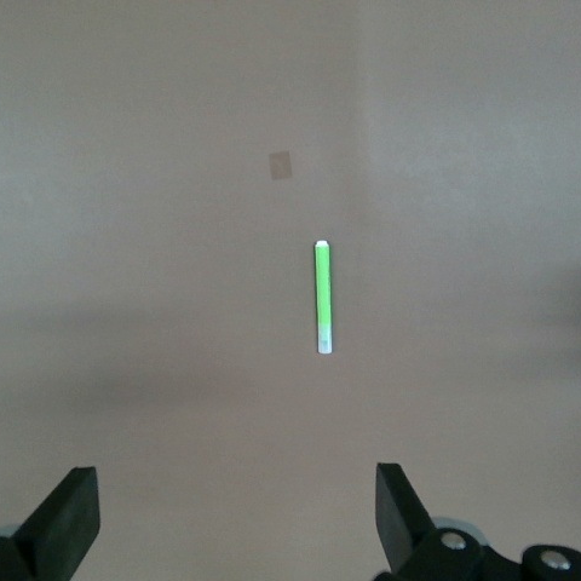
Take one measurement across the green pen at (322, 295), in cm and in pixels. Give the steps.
Physical span ≈ 13.5 cm
Edge pixels: (322, 240), (324, 353)
Span in the image = √((324 - 322)² + (353 - 240)²) = 113 px
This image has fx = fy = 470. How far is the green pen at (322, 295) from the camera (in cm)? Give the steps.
Distance = focal length · physical span / span in the image = 470 · 13.5 / 113 = 56.2 cm
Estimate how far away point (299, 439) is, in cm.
57.8
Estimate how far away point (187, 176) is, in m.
0.54
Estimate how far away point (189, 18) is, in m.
0.51
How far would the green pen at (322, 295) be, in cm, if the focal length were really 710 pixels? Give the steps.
Distance = focal length · physical span / span in the image = 710 · 13.5 / 113 = 84.8 cm
